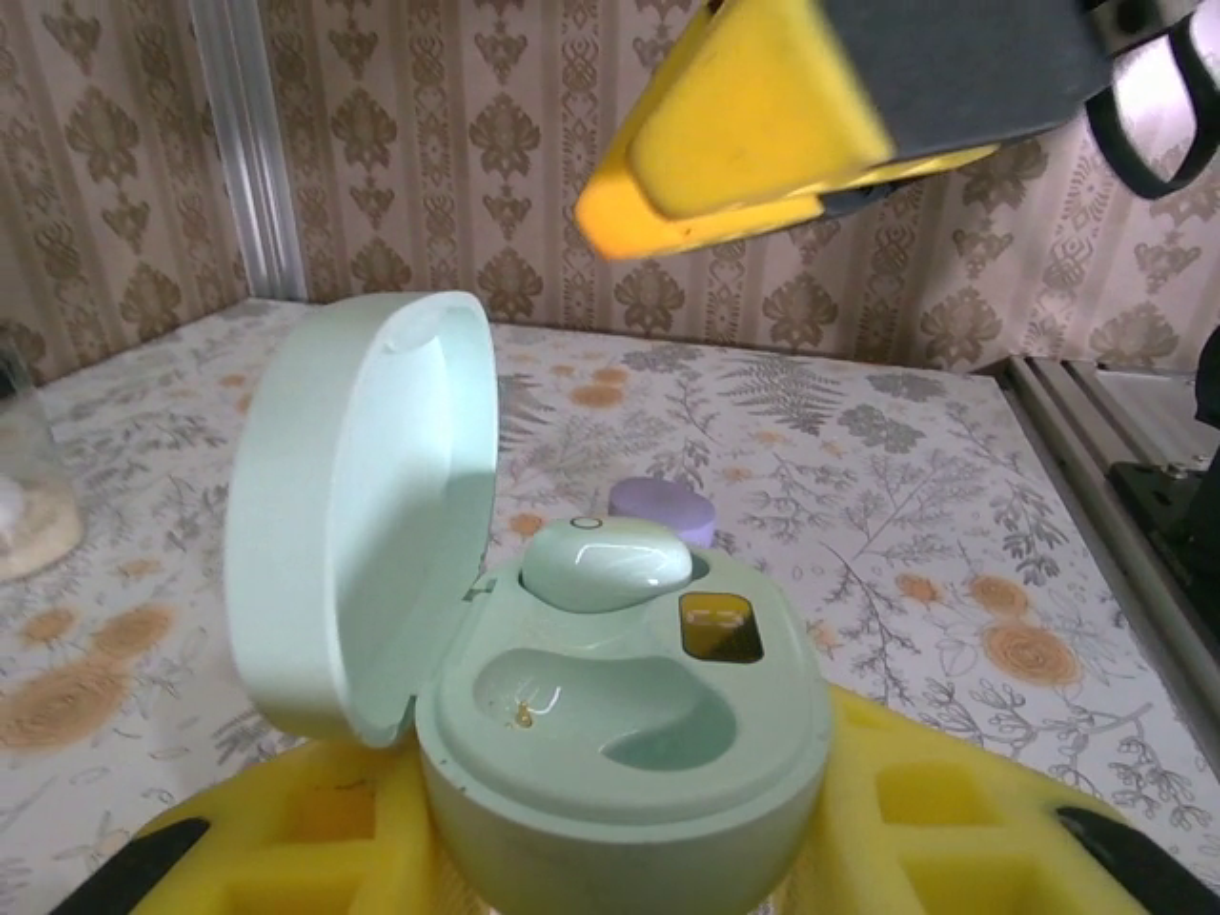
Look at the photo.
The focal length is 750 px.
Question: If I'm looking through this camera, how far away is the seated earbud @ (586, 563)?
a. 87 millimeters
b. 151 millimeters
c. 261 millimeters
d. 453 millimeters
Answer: a

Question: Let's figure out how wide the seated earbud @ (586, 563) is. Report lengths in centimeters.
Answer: 1.1 centimeters

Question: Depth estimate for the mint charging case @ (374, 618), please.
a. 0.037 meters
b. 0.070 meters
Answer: b

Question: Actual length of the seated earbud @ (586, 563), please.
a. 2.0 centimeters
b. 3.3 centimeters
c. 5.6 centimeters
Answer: a

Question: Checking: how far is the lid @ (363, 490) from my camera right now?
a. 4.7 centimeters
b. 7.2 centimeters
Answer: b

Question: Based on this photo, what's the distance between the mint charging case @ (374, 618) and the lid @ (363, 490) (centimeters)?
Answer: 1.2 centimeters

